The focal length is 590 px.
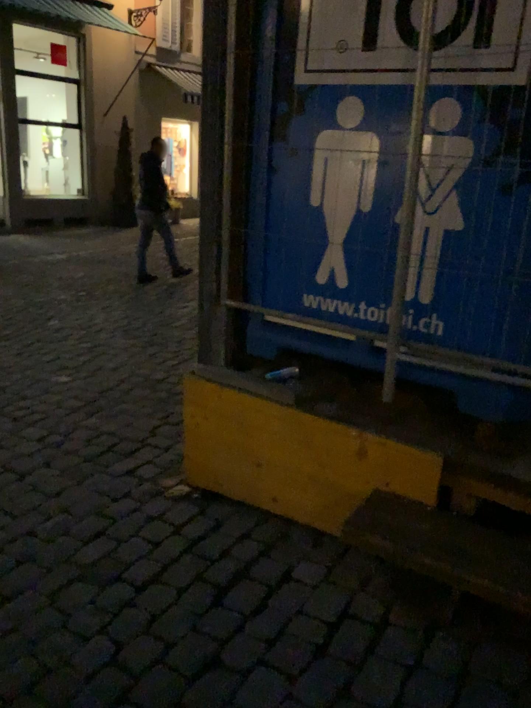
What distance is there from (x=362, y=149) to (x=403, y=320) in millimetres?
587

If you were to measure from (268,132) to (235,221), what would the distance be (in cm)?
40

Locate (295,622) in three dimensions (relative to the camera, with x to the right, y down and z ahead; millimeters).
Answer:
(95, 834, 1787)

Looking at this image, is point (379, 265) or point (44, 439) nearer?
point (379, 265)

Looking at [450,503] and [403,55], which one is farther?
[450,503]

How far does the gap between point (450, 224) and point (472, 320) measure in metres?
0.32

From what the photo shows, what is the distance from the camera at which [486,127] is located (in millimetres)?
1742

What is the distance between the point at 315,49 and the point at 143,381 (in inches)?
96.7

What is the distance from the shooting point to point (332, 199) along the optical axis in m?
2.07

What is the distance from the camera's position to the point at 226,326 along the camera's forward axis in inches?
99.6

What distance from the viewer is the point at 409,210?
6.26ft

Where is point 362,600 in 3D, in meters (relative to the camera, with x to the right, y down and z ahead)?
(0.31, 0.80, 1.87)

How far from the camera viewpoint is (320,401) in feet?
7.34

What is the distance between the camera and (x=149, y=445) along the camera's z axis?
9.80 ft

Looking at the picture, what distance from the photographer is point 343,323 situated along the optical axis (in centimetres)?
215

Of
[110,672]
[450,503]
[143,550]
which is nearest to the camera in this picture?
[110,672]

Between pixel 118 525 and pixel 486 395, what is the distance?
144 cm

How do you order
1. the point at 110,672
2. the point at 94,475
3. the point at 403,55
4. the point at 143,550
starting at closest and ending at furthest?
the point at 110,672, the point at 403,55, the point at 143,550, the point at 94,475

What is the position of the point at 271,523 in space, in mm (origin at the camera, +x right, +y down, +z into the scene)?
(25, 680, 2281)

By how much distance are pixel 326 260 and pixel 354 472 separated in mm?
763

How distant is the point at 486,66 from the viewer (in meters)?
1.71

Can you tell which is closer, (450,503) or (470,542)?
(470,542)

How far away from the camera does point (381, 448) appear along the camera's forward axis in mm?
1990
